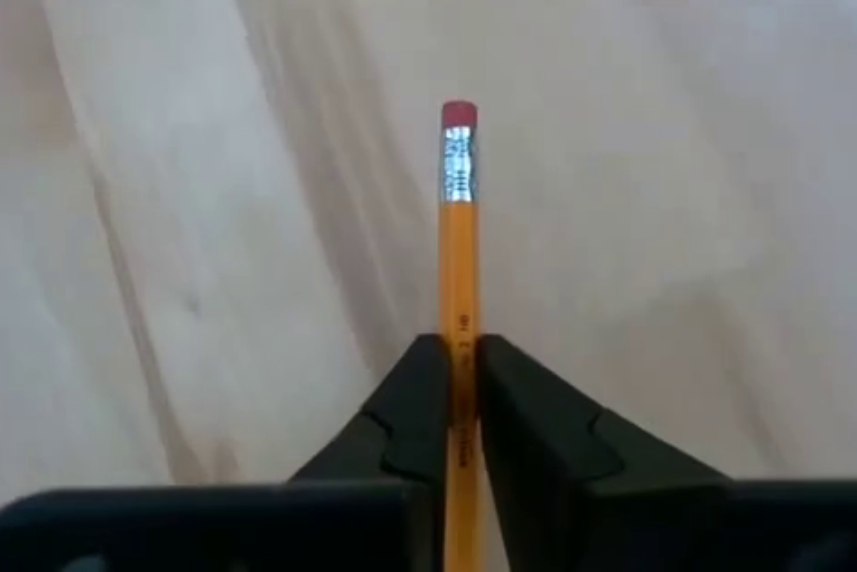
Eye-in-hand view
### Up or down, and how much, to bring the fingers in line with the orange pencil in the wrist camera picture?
Up by 0.040 metres

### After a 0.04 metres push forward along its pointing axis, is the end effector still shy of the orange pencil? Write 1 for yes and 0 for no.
0

